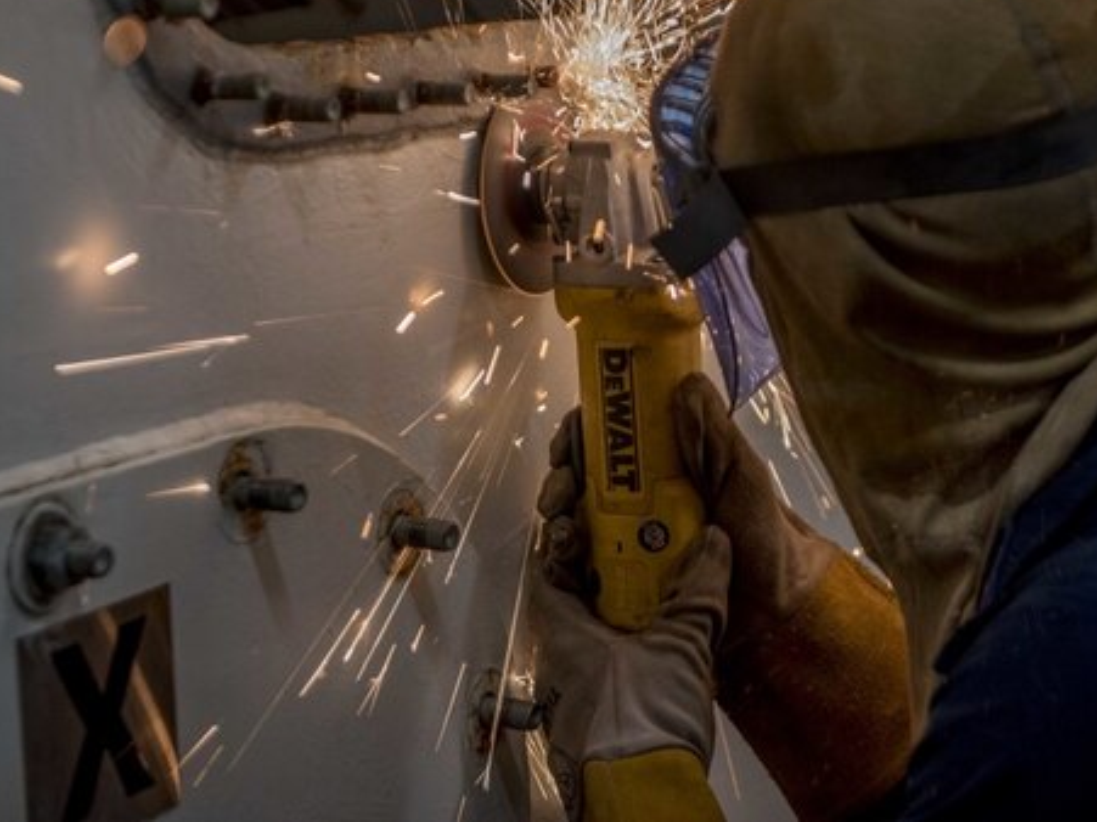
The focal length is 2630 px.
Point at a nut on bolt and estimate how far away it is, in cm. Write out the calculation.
Pixel: (54, 555)
Edge pixels: (18, 601), (81, 526)
Span in pixels = sqrt((81 - 18)^2 + (601 - 526)^2) = 98 px
Physical span ≈ 4.1 cm
Distance = focal length * physical span / span in pixels = 2630 * 4.1 / 98 = 110.0 cm
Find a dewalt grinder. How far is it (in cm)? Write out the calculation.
Pixel: (616, 334)
Edge pixels: (543, 110), (650, 621)
Span in pixels = sqrt((650 - 543)^2 + (621 - 110)^2) = 522 px
Physical span ≈ 28.3 cm
Distance = focal length * physical span / span in pixels = 2630 * 28.3 / 522 = 142.6 cm
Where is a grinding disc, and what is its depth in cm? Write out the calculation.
Pixel: (519, 193)
Edge pixels: (514, 105), (524, 290)
Span in pixels = sqrt((524 - 514)^2 + (290 - 105)^2) = 185 px
Physical span ≈ 10.4 cm
Distance = focal length * physical span / span in pixels = 2630 * 10.4 / 185 = 147.8 cm
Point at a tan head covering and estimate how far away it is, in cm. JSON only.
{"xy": [940, 278], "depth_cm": 119.0}
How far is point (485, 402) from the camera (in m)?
1.469
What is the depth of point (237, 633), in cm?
122.2
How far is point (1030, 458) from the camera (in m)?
1.189
